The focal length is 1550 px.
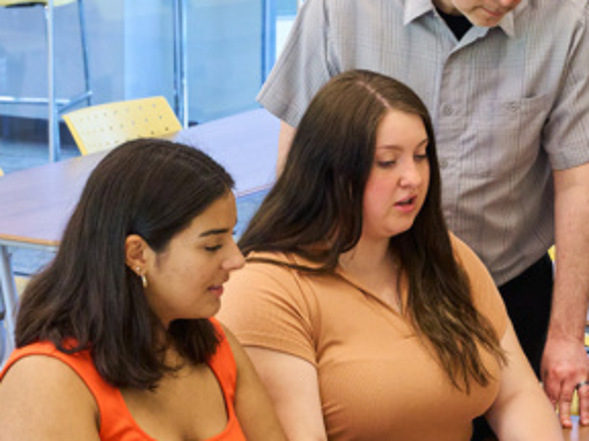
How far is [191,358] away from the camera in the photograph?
6.80ft

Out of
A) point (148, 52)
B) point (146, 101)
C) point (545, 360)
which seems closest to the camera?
point (545, 360)

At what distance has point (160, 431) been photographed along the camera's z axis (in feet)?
6.52

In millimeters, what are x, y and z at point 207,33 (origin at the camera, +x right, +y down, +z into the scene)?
(-335, -726, 6051)

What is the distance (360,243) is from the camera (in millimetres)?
2237

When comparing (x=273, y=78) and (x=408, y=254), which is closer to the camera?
(x=408, y=254)

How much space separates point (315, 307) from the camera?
7.11ft

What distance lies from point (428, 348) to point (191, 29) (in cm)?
401

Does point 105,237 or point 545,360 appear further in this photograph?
point 545,360

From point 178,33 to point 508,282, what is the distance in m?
3.46

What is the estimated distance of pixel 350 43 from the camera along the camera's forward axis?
2690 millimetres

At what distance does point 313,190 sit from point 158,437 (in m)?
0.43

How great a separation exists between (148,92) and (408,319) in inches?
161

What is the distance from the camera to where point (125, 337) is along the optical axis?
1.96 meters

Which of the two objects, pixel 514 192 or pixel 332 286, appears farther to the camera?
pixel 514 192

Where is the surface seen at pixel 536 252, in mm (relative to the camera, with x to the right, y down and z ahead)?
(450, 59, 2848)

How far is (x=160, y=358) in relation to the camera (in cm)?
203

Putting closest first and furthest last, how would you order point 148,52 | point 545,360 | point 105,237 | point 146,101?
point 105,237
point 545,360
point 146,101
point 148,52

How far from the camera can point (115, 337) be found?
194 cm

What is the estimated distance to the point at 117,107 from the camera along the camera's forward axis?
5067 millimetres

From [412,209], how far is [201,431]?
43cm

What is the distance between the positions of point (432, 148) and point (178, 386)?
0.52 meters

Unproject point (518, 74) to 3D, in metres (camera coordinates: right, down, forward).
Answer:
(0.39, -0.26, 2.68)
